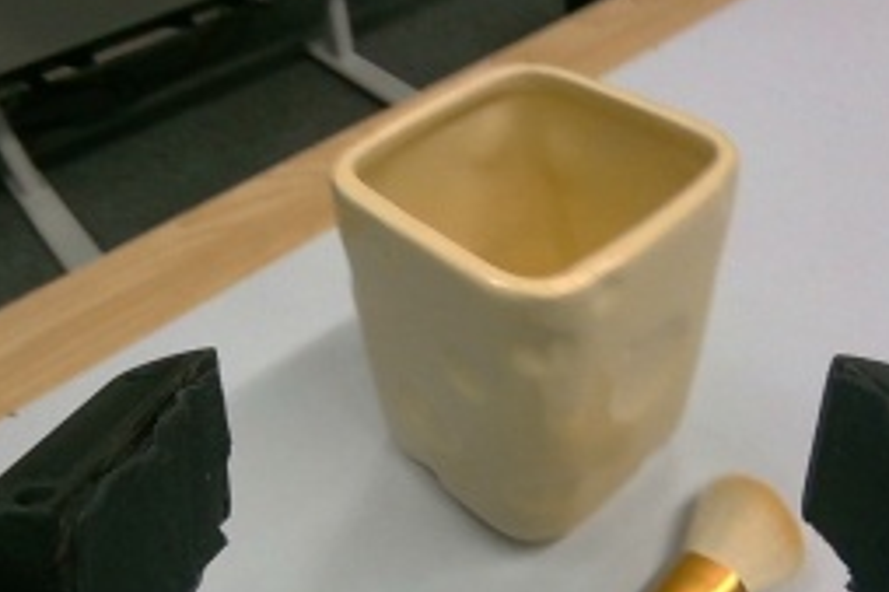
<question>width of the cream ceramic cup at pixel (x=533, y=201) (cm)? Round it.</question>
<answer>10 centimeters.</answer>
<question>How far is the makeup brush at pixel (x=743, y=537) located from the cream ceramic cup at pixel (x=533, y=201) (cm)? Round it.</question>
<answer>12 centimeters.</answer>
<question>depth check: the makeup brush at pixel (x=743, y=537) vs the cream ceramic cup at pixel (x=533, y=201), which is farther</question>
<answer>The cream ceramic cup.</answer>
